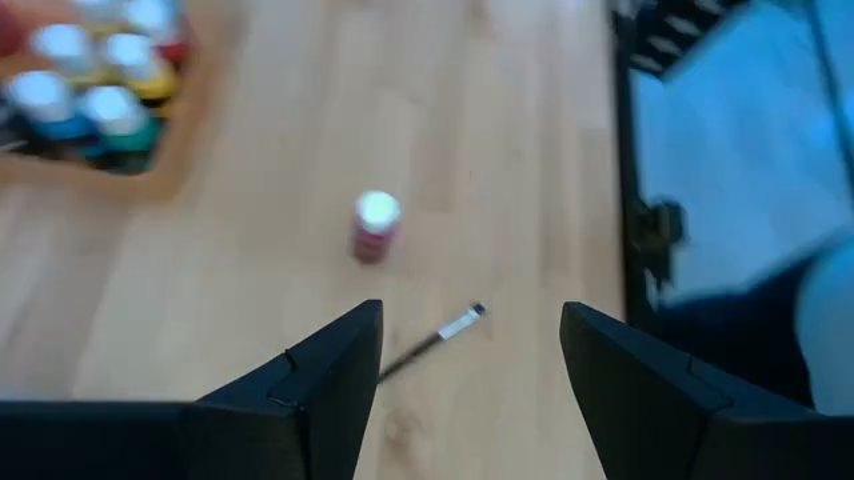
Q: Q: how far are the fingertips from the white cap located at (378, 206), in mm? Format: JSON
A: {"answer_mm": 214}
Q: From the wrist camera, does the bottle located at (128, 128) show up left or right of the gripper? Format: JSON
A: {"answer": "left"}
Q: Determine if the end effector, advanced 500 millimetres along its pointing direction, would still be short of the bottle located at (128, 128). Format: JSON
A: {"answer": false}
